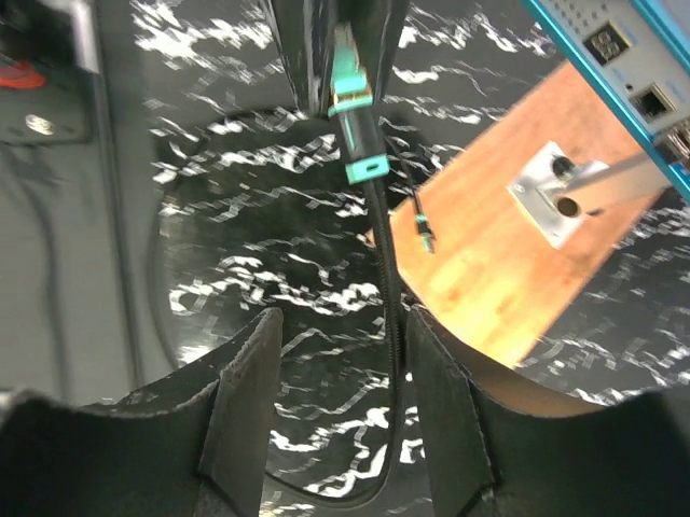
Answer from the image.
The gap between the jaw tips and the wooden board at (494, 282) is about 14.7 in.
